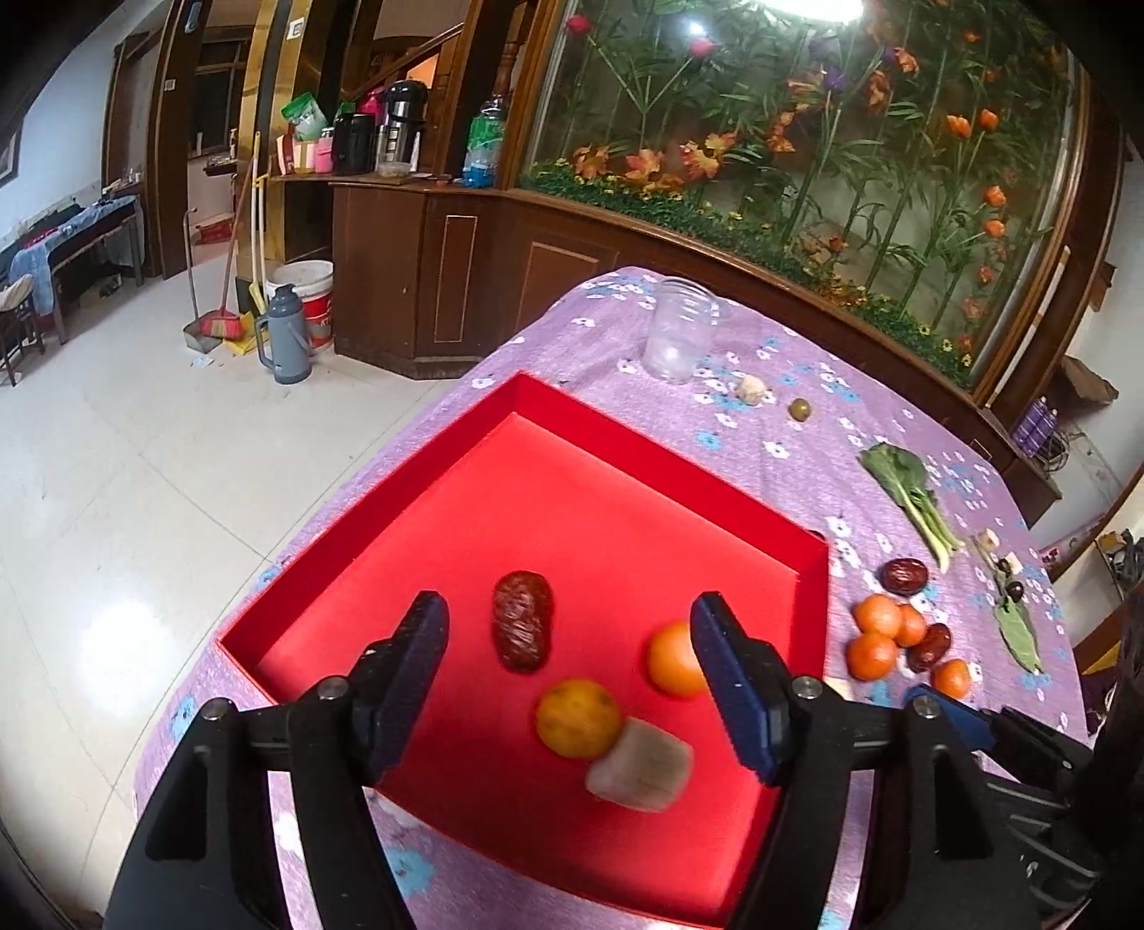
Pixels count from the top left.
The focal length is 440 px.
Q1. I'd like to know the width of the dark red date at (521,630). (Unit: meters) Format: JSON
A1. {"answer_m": 0.025}

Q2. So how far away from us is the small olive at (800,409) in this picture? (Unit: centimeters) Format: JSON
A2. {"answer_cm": 42.2}

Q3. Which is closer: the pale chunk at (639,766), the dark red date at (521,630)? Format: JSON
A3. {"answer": "pale chunk"}

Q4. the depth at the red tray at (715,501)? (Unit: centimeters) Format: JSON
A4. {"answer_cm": 26.7}

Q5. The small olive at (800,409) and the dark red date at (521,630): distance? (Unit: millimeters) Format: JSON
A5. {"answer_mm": 392}

